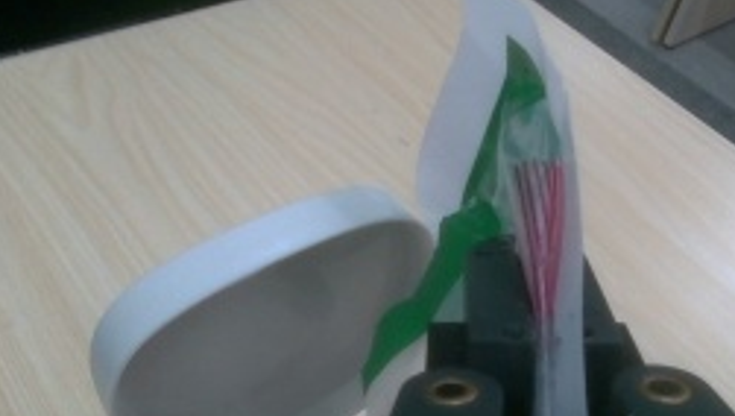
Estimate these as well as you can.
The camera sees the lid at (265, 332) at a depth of 13.3 cm.
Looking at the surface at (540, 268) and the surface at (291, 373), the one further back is the surface at (291, 373).
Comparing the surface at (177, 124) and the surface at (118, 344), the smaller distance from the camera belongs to the surface at (118, 344).
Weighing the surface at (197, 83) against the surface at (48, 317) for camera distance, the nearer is the surface at (48, 317).
